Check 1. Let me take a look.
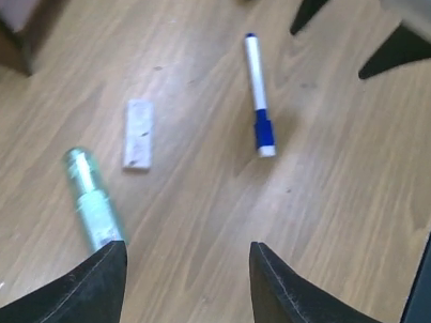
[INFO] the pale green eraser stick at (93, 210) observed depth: 301 millimetres
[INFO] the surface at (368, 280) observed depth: 354 millimetres
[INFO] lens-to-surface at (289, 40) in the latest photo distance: 396 millimetres
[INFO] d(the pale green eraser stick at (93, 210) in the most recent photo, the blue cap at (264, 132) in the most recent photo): 151 millimetres
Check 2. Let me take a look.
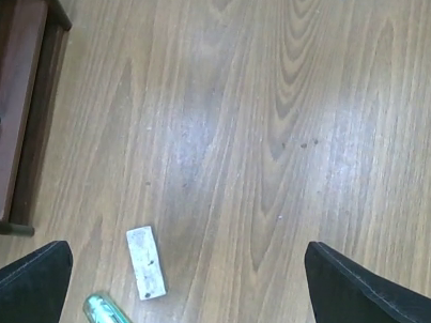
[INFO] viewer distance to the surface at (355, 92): 359 millimetres
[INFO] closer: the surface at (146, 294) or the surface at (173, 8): the surface at (146, 294)
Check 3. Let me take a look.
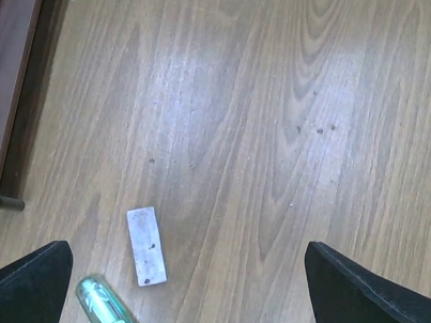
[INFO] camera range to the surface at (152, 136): 319 millimetres
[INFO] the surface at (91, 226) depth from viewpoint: 303 millimetres
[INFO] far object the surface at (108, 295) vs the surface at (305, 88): the surface at (305, 88)
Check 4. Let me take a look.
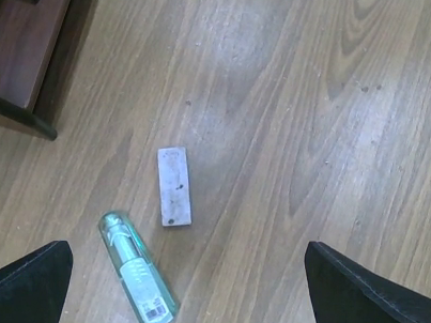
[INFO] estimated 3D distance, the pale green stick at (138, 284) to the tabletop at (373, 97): 217 millimetres
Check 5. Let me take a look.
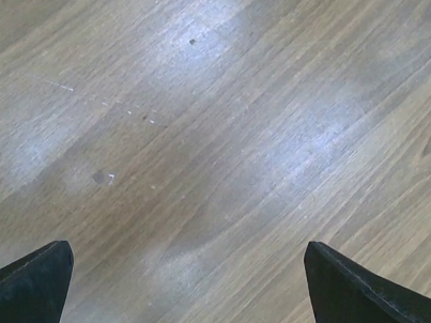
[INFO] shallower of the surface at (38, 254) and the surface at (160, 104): the surface at (38, 254)
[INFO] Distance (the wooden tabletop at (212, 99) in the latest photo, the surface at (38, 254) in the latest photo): 139 millimetres
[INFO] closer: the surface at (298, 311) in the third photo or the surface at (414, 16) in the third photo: the surface at (298, 311) in the third photo
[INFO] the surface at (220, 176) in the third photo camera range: 317 millimetres
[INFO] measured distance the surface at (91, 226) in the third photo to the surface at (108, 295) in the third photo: 52 millimetres
